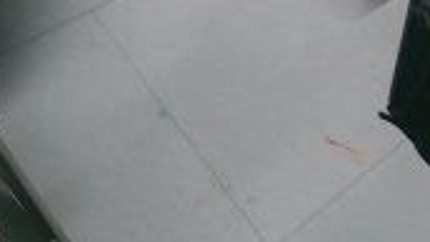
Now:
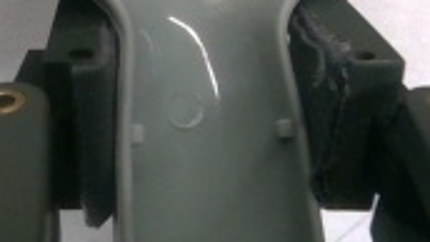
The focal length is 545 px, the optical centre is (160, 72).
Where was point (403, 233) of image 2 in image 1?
on the gripper
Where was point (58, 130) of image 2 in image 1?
on the gripper
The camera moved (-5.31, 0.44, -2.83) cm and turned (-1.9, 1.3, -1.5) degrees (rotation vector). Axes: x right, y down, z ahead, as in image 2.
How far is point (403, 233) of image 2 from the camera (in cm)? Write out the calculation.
Same point in image 1: it moves with the camera, so can't triangulate
Depth by eye ≈ 7.7 cm
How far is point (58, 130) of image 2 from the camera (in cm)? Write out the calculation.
Same point in image 1: it moves with the camera, so can't triangulate
Depth by eye ≈ 8.3 cm
